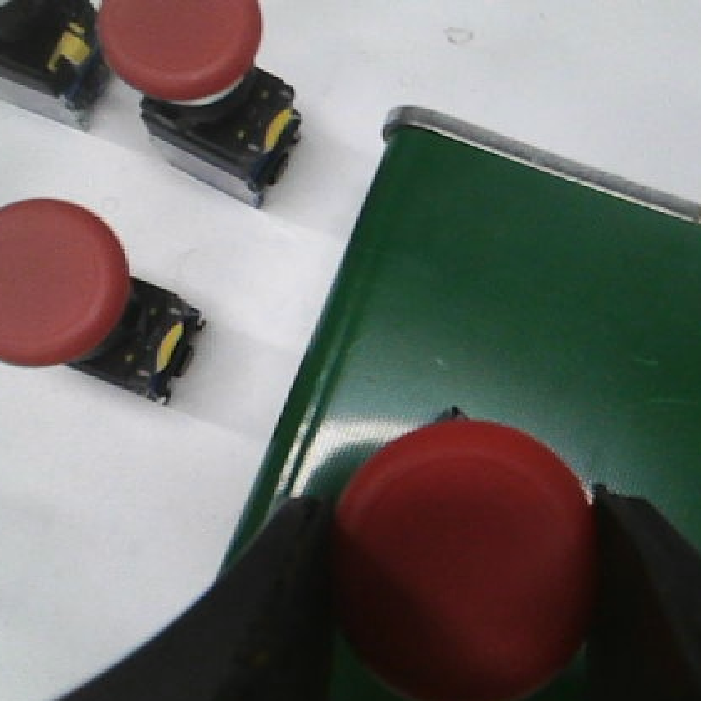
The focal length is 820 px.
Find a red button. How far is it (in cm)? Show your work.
Position in the image: (39, 276)
Opposite edges: (39, 199), (39, 365)
Span in the image = 365 − 199 = 166 px
True span ≈ 3.7 cm
Distance from the camera = focal length × true span ÷ span in the image = 820 × 3.7 ÷ 166 = 18.3 cm
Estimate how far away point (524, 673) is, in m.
0.113
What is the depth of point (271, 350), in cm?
25.6
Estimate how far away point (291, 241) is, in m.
0.262
